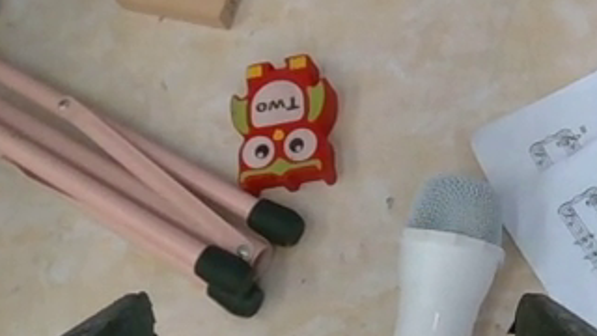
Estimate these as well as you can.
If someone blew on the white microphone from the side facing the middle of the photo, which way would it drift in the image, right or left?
right
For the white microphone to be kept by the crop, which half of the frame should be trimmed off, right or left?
left
